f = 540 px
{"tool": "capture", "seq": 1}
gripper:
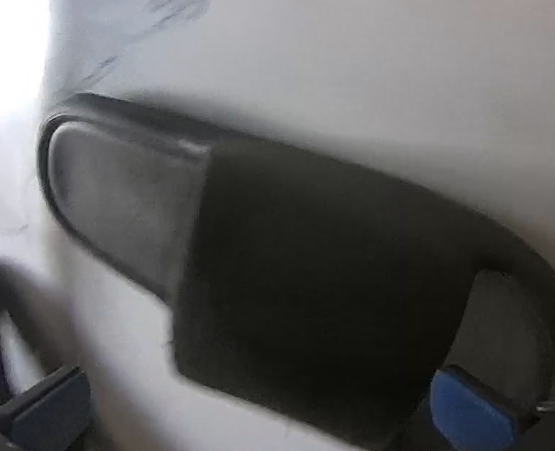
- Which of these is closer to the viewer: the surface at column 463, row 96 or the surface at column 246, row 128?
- the surface at column 463, row 96
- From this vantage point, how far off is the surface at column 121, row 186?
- about 0.253 meters
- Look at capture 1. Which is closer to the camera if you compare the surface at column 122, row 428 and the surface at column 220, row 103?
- the surface at column 220, row 103
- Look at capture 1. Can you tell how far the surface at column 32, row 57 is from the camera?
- about 0.298 meters
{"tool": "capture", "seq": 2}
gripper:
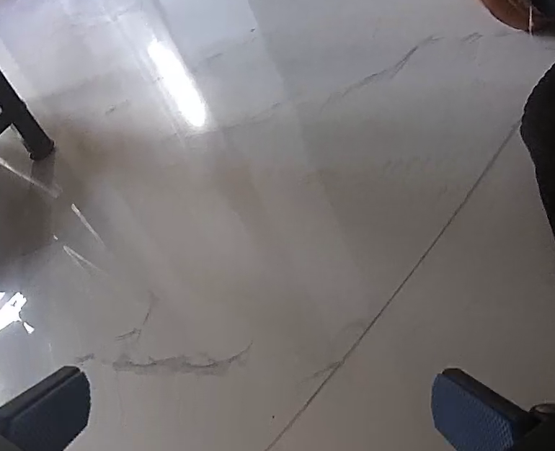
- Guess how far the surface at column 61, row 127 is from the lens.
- about 0.502 meters
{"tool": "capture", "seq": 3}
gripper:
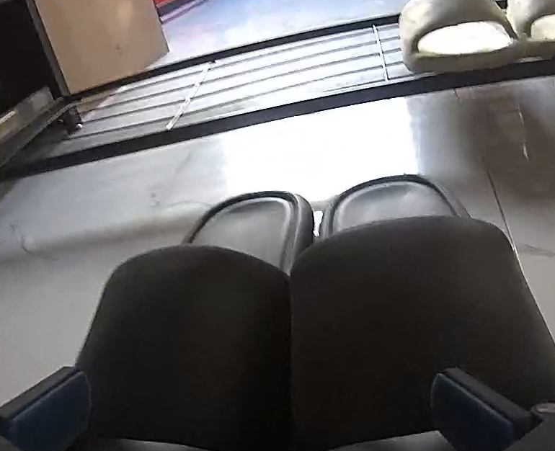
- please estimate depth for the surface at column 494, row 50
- about 0.395 meters
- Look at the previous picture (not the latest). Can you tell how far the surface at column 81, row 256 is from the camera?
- about 0.336 meters
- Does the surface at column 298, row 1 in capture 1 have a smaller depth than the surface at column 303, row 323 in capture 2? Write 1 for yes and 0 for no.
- 1
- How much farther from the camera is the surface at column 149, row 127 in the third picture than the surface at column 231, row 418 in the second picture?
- 0.483 meters
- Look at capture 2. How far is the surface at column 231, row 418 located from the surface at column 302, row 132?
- about 0.192 meters
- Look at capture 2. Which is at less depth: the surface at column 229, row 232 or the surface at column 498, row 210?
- the surface at column 498, row 210
